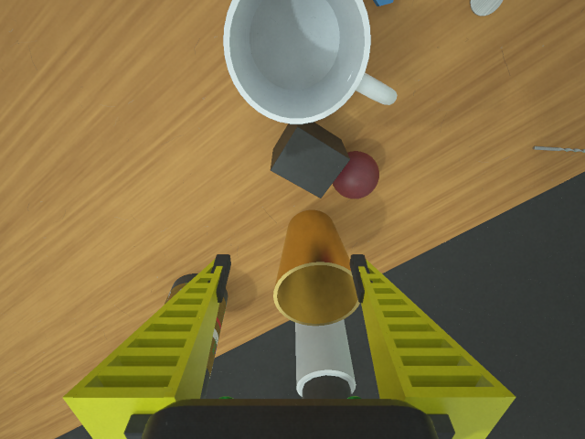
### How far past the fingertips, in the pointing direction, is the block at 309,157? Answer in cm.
about 9.9 cm

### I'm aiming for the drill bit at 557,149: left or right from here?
right

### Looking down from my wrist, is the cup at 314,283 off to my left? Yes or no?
no

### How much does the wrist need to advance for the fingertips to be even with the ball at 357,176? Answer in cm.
about 10.9 cm

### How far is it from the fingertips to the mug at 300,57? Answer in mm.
about 169 mm

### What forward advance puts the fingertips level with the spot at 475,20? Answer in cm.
about 15.1 cm

